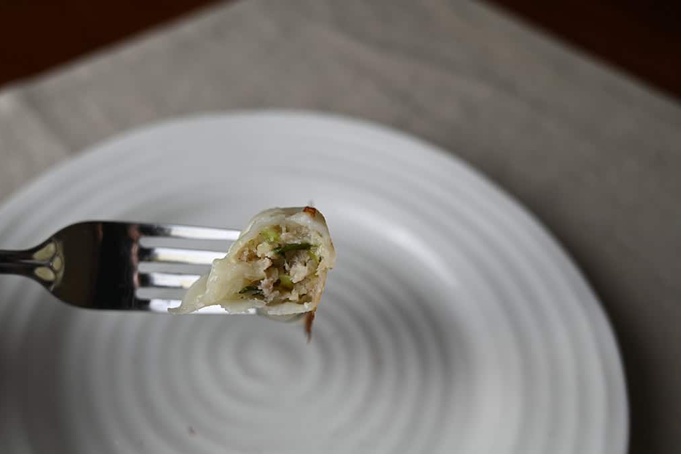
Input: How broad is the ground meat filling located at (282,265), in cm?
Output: About 2.2 cm, judging by the image.
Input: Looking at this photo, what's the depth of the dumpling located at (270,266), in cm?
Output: I'd estimate 29.9 cm.
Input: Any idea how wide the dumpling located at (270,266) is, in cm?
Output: Something like 2.8 cm.
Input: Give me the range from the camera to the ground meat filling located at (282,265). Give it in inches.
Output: I'd say 11.8 in.
